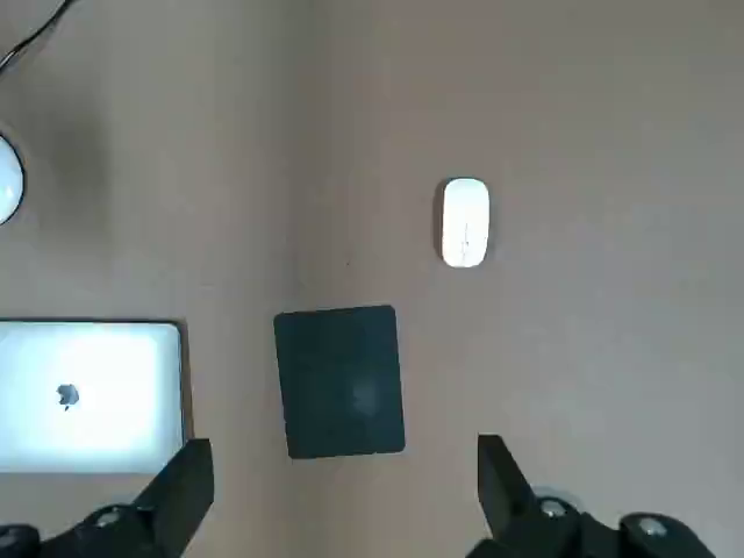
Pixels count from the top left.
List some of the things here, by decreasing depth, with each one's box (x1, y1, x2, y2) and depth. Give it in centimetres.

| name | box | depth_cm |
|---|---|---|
| silver laptop | [0, 322, 184, 473] | 61.9 |
| black mouse pad | [274, 306, 405, 459] | 61.5 |
| white round object | [0, 135, 24, 224] | 58.0 |
| white computer mouse | [442, 178, 491, 267] | 57.7 |

